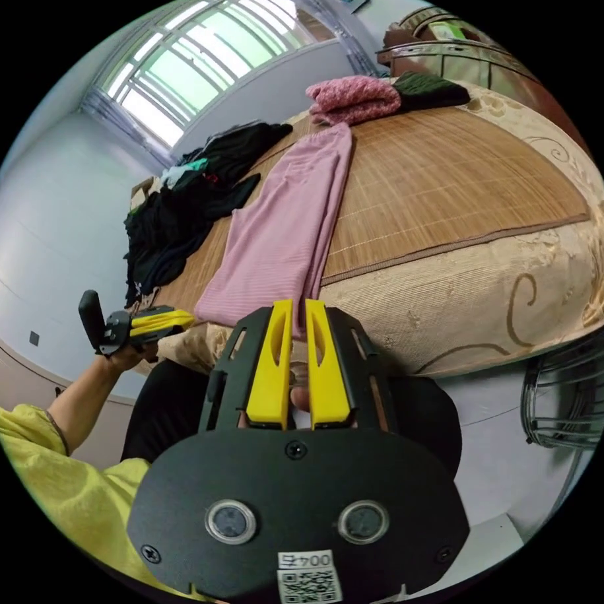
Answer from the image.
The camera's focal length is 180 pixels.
- depth reading for the spot at [388, 185]: 22.2 centimeters
- the spot at [323, 228] camera range: 22.7 centimeters
- distance camera to the spot at [243, 269]: 27.9 centimeters
- measured depth of the spot at [354, 432]: 4.7 centimeters
